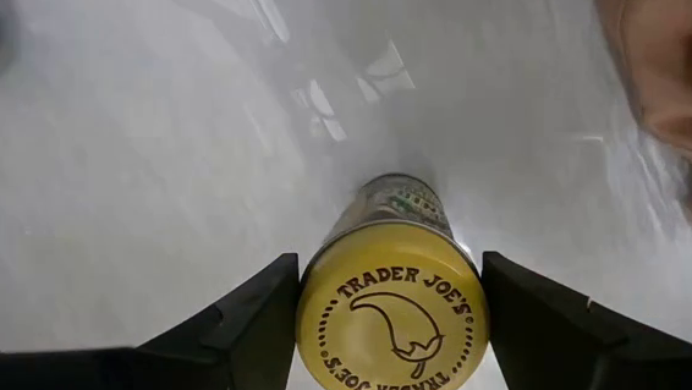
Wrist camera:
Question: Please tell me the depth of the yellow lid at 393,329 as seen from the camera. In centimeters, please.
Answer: 9 centimeters

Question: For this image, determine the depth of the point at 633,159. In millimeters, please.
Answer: 191 millimeters

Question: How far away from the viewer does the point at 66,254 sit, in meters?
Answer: 0.26 meters

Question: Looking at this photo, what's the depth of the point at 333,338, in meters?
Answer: 0.10 meters

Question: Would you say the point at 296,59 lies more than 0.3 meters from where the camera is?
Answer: nope

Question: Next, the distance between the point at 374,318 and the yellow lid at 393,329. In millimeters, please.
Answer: 5 millimeters

